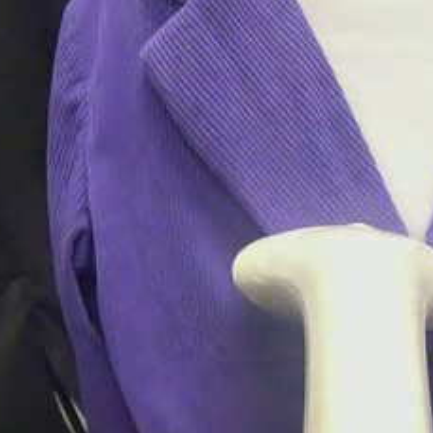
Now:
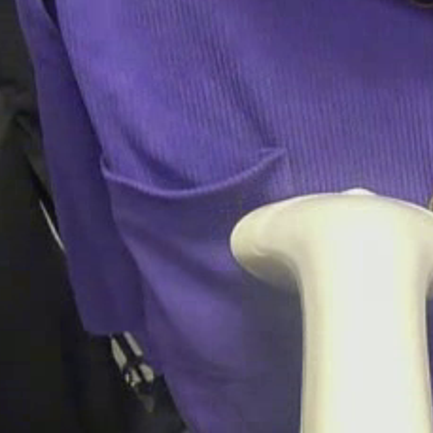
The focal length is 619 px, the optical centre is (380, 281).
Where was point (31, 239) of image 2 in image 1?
[42, 424]
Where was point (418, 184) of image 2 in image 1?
out of view
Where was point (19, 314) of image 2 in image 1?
out of view
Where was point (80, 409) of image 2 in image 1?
out of view
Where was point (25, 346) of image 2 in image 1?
out of view
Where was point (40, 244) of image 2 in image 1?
out of view
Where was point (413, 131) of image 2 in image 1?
out of view
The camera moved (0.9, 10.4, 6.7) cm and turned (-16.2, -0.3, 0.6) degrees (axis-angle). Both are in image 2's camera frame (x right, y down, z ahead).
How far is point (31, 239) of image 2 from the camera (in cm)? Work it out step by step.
Match in image 1: (42, 424)
Lens distortion: too large to triangulate
Depth by eye ≈ 100.0 cm
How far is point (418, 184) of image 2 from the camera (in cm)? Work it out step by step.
Match in image 1: out of view, so can't triangulate
Depth by eye ≈ 32.6 cm
